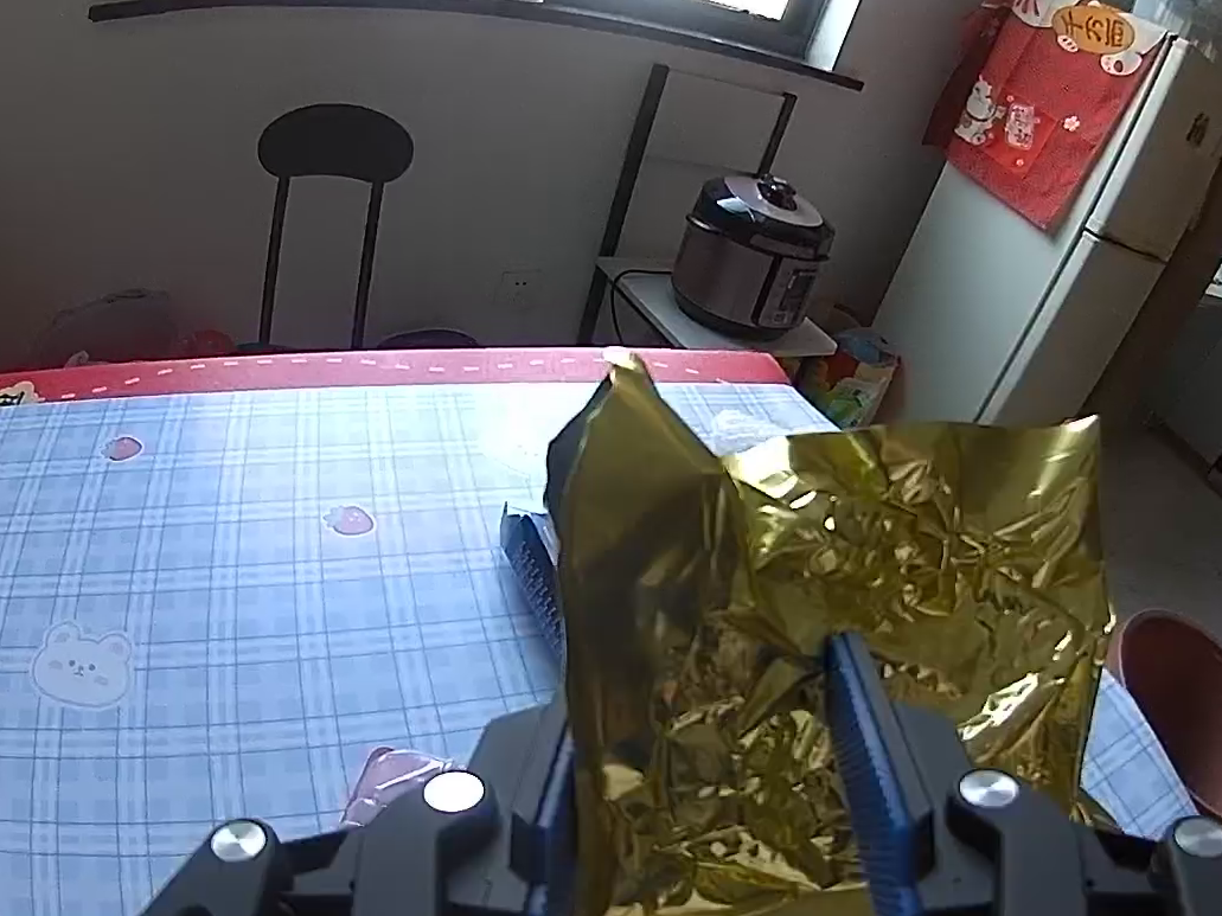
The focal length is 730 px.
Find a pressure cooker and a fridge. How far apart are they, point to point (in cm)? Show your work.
Pressure cooker: pixel (754, 248), depth ≈ 124.9 cm
Fridge: pixel (1004, 316), depth ≈ 160.5 cm
Offset across the image ≈ 61.1 cm
Depth offset = 160.5 - 124.9 = 35.6 cm
Distance = √(offset across the image² + depth offset²) = √(61.1² + 35.6²) = 70.7 cm
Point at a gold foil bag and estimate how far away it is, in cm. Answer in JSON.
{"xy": [952, 542], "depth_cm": 13.2}
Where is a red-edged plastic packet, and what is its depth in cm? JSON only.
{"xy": [392, 772], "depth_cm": 29.5}
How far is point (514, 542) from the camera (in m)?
0.398
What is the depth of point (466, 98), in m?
1.111
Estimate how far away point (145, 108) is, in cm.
76.4
